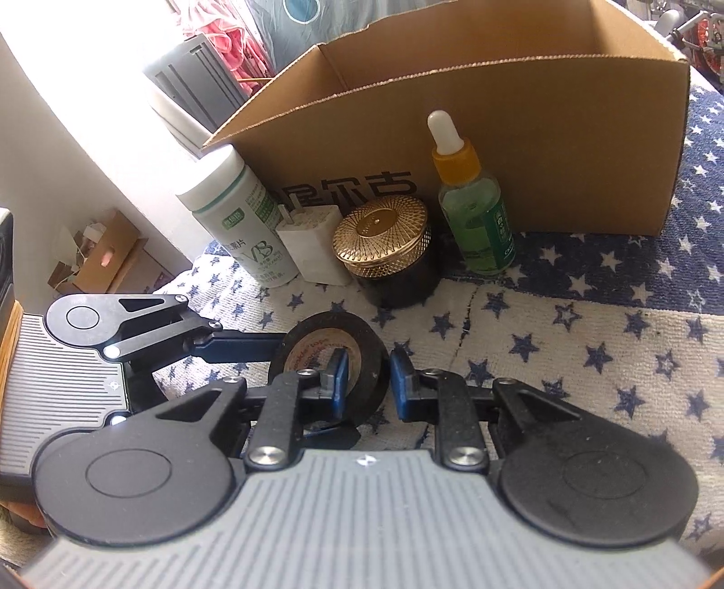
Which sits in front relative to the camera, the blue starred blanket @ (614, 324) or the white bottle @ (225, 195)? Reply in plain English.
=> The blue starred blanket is nearer the lens.
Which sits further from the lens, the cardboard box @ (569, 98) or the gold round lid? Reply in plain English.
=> The farther one is the gold round lid.
